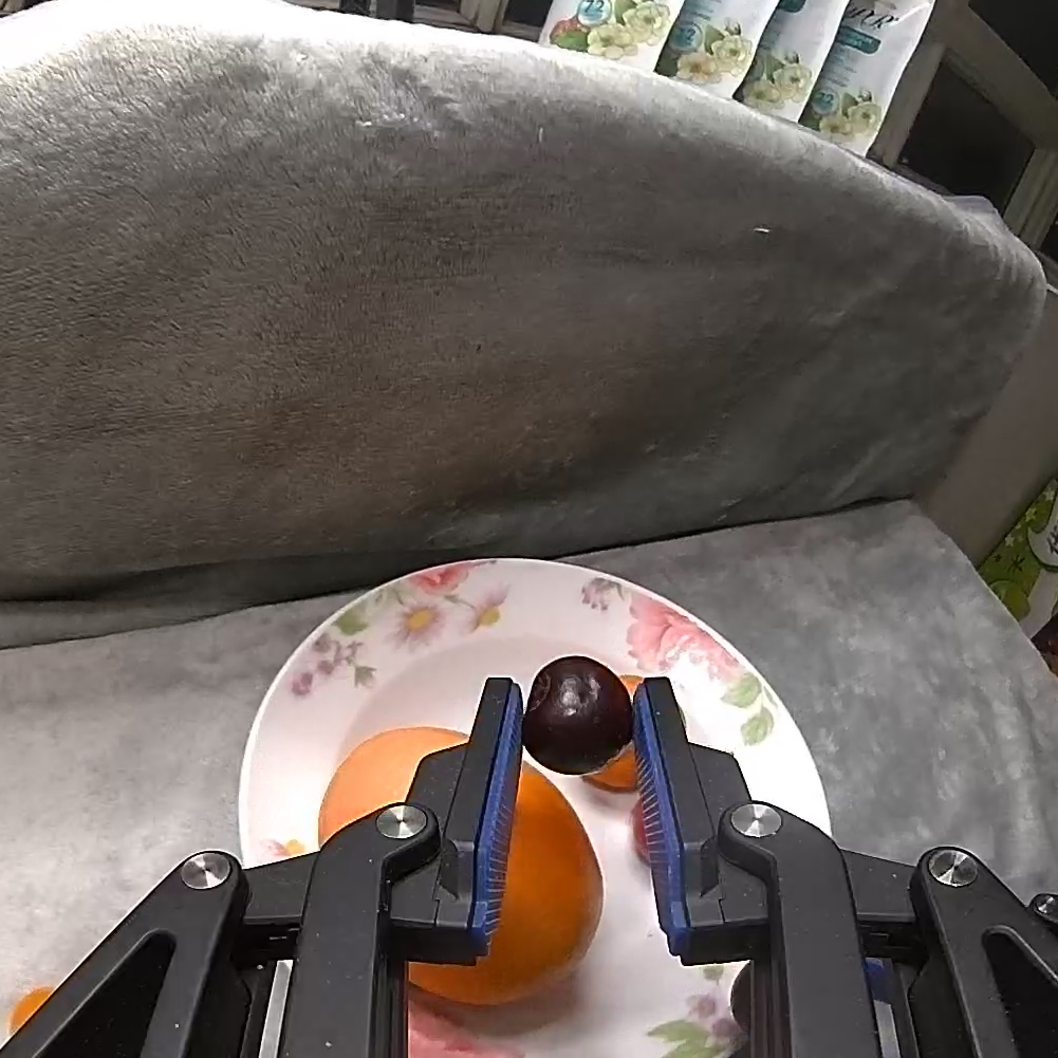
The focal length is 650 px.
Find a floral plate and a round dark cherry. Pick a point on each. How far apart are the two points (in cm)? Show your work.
Floral plate: at (486, 605), depth ≈ 22.3 cm
Round dark cherry: at (578, 713), depth ≈ 11.6 cm
Offset in the image plane ≈ 3.3 cm
Depth offset = 22.3 - 11.6 = 10.7 cm
Distance = √(offset in the image plane² + depth offset²) = √(3.3² + 10.7²) = 11.2 cm
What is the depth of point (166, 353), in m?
0.13
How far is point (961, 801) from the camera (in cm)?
23.7
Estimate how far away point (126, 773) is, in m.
0.16
